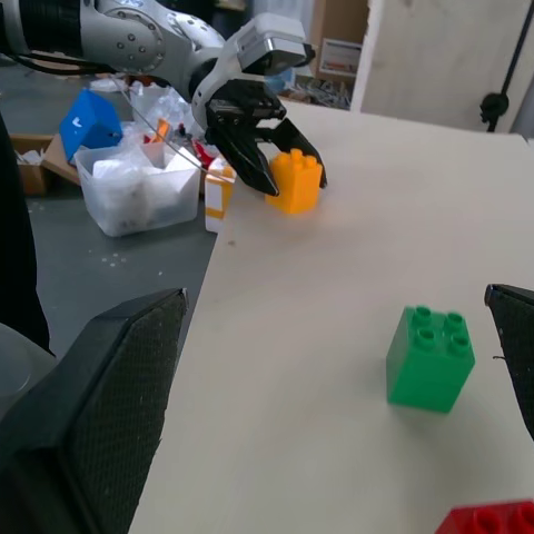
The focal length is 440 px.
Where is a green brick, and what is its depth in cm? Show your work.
Pixel: (431, 355)
Edges: (422, 407), (439, 313)
Apparent span = sqrt((439 - 422)^2 + (407 - 313)^2) = 96 px
True span ≈ 4.6 cm
Depth = focal length * true span / apparent span = 440 * 4.6 / 96 = 21.1 cm
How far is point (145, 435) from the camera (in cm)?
7.5
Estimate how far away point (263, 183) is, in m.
0.34
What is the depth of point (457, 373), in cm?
19.7
